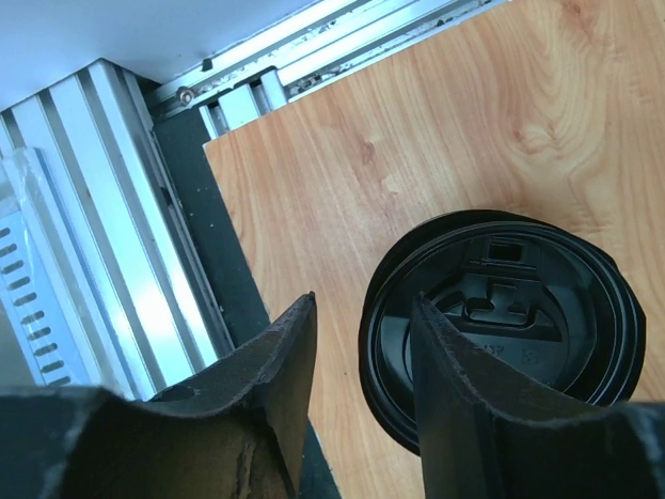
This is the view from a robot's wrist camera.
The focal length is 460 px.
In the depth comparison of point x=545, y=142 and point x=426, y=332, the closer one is point x=426, y=332.
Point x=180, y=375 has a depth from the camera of 28.6 centimetres.
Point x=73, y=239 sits 29.4 centimetres from the camera.
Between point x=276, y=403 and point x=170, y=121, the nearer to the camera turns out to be point x=276, y=403.
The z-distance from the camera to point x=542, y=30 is 21.6 centimetres.
